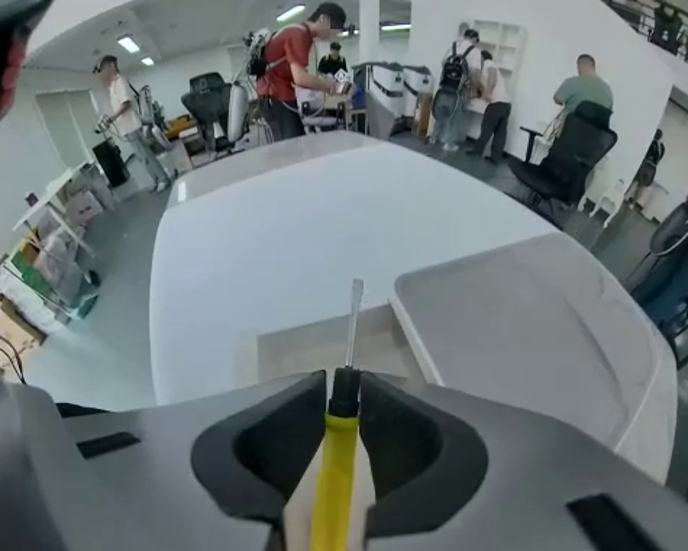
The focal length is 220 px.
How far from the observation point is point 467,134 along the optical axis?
2.63 m

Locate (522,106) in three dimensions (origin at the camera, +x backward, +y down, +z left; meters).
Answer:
(-1.909, -2.182, -2.319)

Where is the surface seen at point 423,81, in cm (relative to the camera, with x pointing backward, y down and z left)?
(-253.9, -293.3, -120.8)

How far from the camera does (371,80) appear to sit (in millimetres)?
2459

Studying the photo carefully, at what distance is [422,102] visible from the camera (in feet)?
8.82

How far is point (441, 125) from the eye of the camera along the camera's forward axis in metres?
2.48

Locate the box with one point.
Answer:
[296, 338]

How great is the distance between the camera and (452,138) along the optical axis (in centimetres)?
245.1

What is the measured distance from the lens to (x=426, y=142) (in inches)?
99.32

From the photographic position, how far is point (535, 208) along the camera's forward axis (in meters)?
1.37

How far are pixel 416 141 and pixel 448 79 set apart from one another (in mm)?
957

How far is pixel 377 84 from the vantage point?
2471 millimetres
